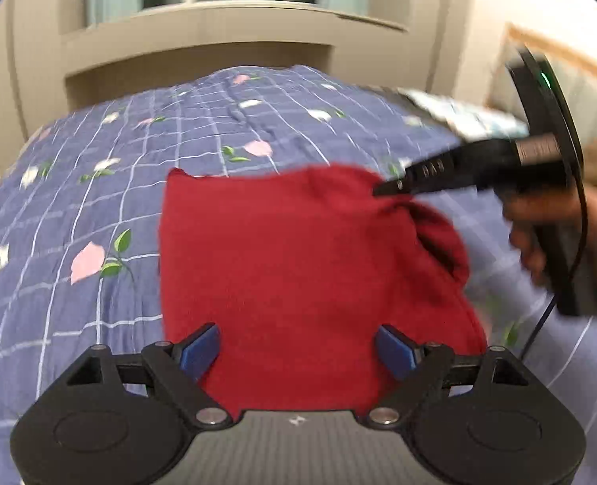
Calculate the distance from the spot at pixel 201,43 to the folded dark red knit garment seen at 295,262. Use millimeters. 1373 millimeters
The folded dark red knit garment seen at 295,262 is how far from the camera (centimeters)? 19.9 centimeters
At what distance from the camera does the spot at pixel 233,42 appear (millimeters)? 1161 millimeters
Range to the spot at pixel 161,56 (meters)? 1.167 meters
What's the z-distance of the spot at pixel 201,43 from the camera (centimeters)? 108.8 centimeters
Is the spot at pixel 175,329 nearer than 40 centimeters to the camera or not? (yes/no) yes
